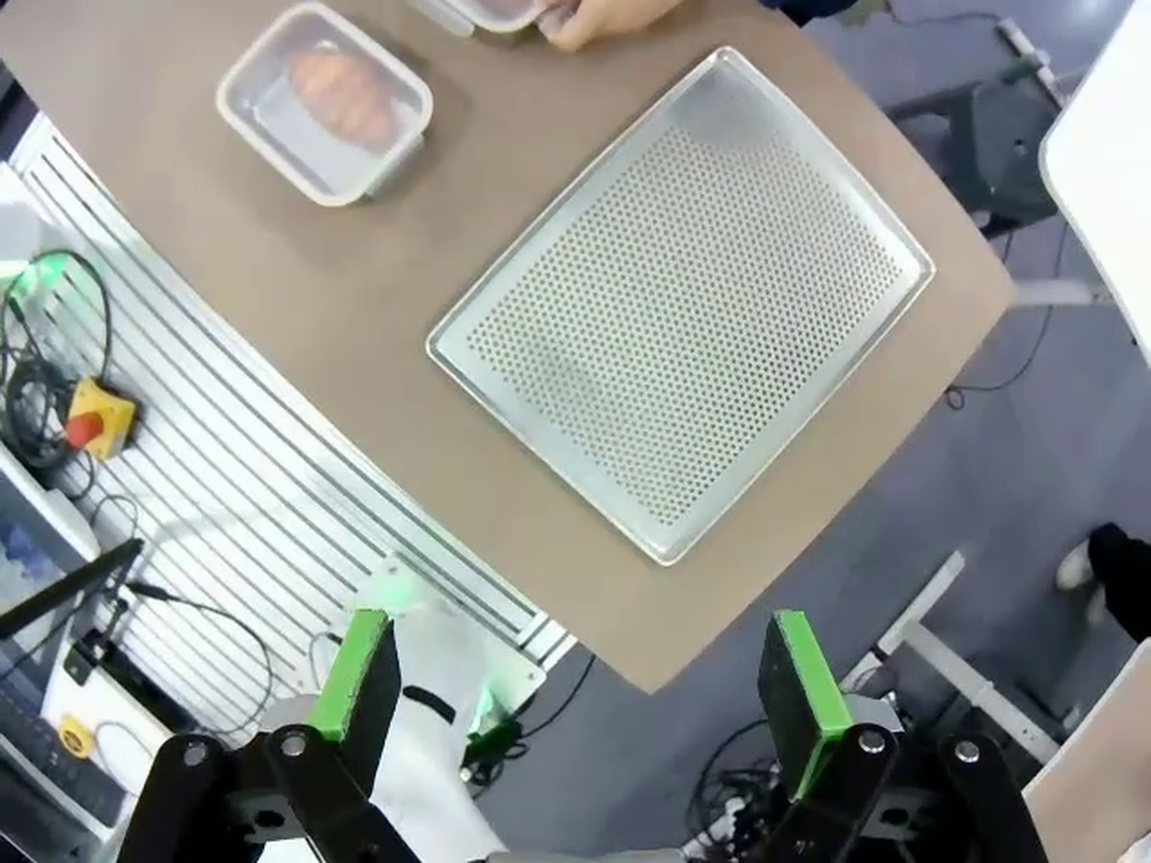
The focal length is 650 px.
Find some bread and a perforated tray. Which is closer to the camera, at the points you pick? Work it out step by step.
Bread: at (342, 88), depth ≈ 48.1 cm
Perforated tray: at (677, 315), depth ≈ 57.5 cm
Compare the depths: 48.1 < 57.5
Closer to the camera: bread
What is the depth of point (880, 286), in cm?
57.9
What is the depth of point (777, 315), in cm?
57.9
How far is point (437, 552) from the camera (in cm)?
74.4
